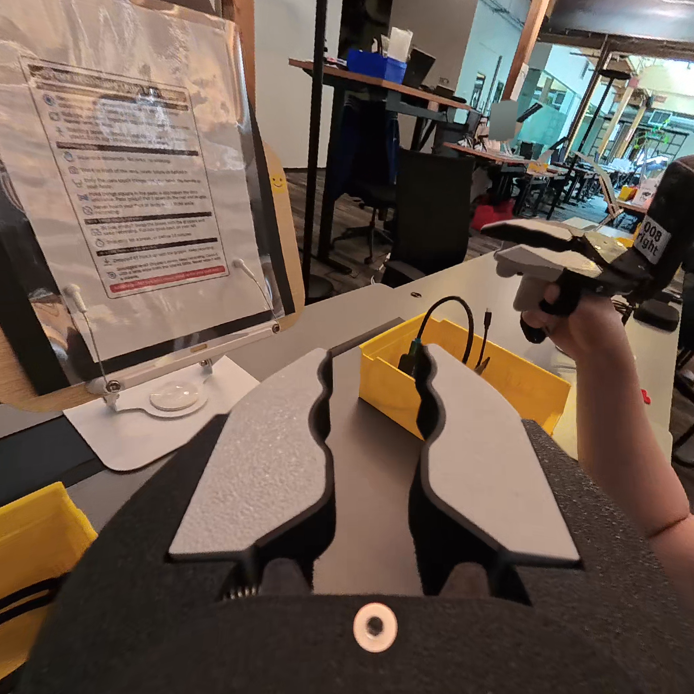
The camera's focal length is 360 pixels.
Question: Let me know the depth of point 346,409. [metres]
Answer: Approximately 0.578 metres.

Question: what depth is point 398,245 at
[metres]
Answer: Approximately 1.551 metres.

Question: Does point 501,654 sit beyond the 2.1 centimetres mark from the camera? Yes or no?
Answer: Yes.

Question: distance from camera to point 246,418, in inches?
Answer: Approximately 3.7 inches.

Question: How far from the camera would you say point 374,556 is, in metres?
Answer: Approximately 0.383 metres.

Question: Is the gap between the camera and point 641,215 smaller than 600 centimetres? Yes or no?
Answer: Yes.

